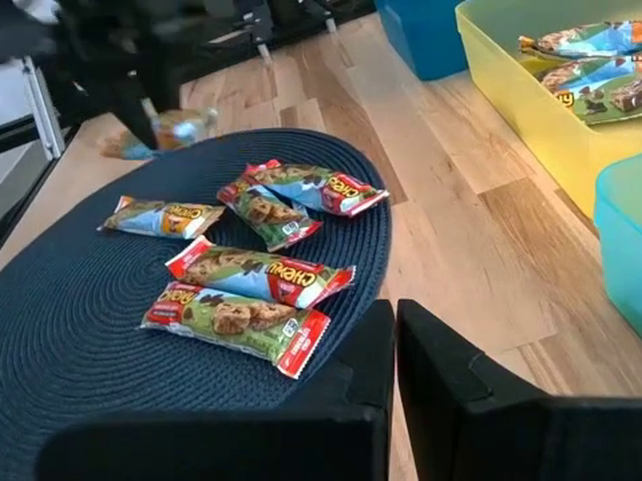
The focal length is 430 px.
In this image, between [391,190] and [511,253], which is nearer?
[511,253]

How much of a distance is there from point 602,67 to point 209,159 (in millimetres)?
354

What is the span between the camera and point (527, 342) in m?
0.215

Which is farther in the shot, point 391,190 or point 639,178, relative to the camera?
point 391,190

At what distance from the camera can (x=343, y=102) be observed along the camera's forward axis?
464 mm

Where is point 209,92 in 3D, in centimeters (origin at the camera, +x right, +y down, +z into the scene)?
(-14.6, -19.5, 60.2)

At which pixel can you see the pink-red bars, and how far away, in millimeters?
(268, 273), 278 millimeters

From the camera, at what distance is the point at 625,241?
181 mm

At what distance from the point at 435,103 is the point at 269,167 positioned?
164mm

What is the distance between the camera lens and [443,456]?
6.8 cm

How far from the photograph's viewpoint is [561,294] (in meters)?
0.228

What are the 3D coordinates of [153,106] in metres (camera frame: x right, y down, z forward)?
(-0.126, -0.101, 0.346)

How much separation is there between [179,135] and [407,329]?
0.994 feet

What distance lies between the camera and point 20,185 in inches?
21.96

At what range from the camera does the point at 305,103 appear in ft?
1.600

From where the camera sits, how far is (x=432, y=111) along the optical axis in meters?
0.399

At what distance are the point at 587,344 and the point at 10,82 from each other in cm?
280.8

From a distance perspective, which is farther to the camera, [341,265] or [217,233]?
[217,233]
